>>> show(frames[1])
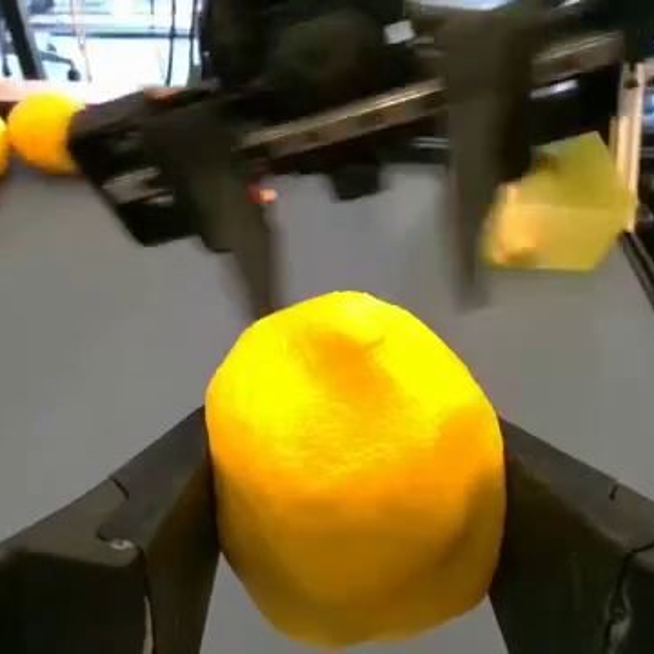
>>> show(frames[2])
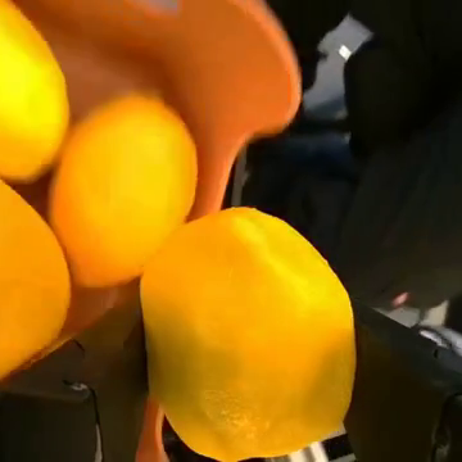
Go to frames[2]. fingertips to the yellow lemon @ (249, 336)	2.9 centimeters.
